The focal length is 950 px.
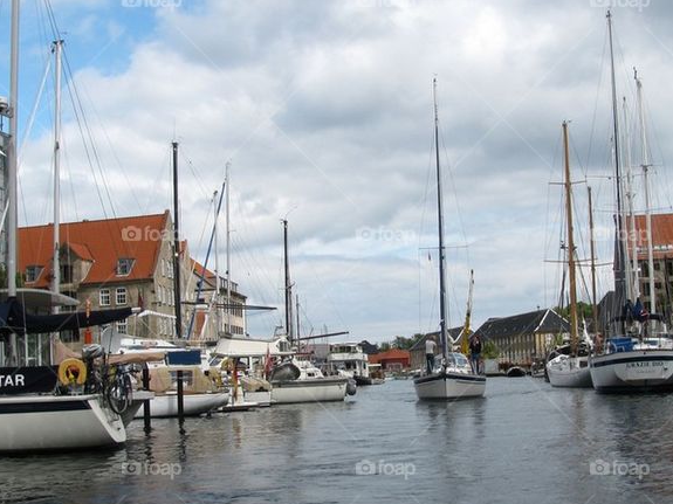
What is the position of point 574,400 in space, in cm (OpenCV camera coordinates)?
(1187, 743, 4658)

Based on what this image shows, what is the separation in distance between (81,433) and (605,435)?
45.1 ft

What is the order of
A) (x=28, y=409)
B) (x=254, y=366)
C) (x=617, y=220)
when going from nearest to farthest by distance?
1. (x=28, y=409)
2. (x=617, y=220)
3. (x=254, y=366)

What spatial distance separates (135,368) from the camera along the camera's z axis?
145 feet

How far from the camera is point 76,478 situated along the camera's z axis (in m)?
19.1

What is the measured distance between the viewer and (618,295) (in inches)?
2259

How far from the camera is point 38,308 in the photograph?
27642mm

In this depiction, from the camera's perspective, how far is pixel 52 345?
29294mm

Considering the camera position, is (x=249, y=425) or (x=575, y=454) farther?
(x=249, y=425)

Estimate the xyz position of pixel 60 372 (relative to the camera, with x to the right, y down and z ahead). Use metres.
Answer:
(-6.92, 3.03, 23.77)

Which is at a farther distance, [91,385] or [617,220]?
[617,220]

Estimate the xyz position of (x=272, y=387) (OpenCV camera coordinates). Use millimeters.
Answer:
(-3775, 7993, 55320)

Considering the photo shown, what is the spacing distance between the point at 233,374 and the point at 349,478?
110ft

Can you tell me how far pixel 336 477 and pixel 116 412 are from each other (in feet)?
32.1

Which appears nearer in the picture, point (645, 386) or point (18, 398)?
point (18, 398)

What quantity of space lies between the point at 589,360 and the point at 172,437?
3374 cm

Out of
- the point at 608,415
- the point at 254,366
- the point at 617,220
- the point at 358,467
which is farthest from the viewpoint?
the point at 254,366

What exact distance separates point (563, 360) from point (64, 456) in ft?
175

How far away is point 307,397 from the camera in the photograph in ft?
183

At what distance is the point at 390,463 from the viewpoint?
20413mm

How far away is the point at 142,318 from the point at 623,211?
38860 millimetres

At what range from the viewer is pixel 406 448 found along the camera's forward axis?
24096mm

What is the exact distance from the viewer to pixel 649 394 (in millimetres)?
46588
